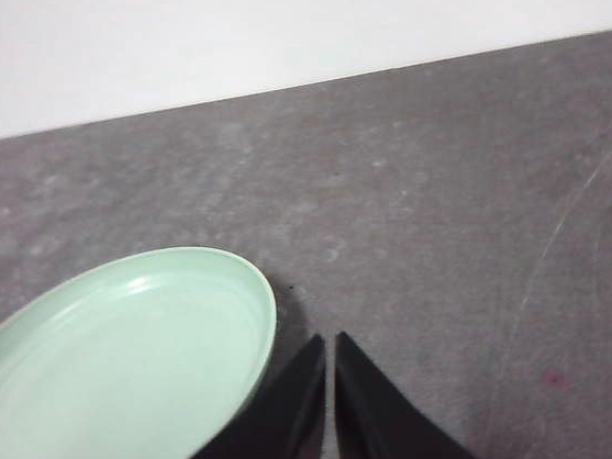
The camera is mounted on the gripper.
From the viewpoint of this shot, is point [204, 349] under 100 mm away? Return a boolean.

false

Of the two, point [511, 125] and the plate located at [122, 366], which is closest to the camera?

the plate located at [122, 366]

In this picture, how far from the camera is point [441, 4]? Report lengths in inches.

about 24.5 in

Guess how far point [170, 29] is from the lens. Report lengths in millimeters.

about 688 mm

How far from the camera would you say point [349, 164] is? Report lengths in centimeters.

about 47.2 cm

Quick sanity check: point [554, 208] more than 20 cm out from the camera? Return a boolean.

true

